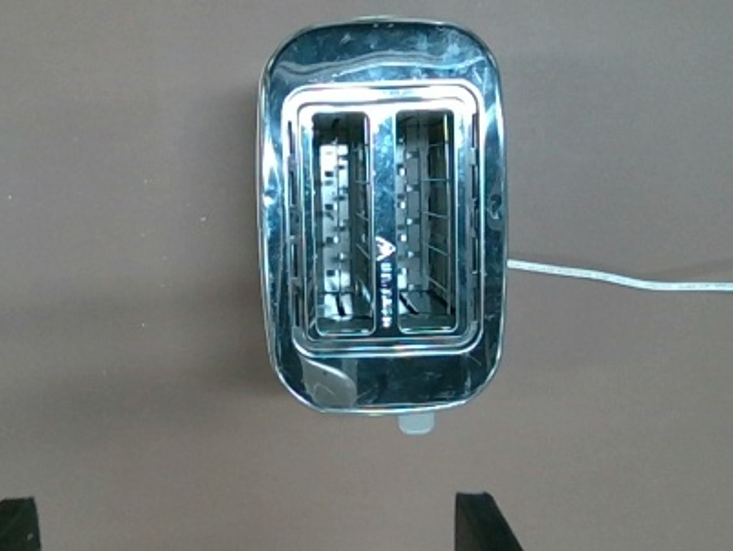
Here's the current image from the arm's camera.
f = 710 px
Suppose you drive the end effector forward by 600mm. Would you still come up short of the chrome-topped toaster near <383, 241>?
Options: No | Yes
No
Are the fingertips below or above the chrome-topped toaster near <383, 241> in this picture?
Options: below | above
below
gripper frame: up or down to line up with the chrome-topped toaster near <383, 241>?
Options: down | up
up
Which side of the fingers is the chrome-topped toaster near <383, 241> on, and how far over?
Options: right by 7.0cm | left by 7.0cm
right by 7.0cm
